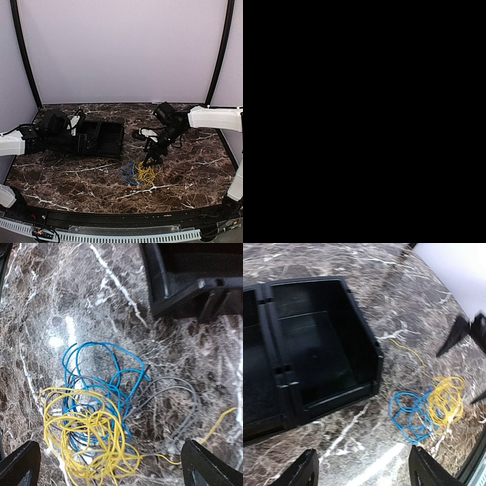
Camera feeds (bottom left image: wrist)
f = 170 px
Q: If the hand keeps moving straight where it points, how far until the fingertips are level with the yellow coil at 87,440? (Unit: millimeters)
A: 67
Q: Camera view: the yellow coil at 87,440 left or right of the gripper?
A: left
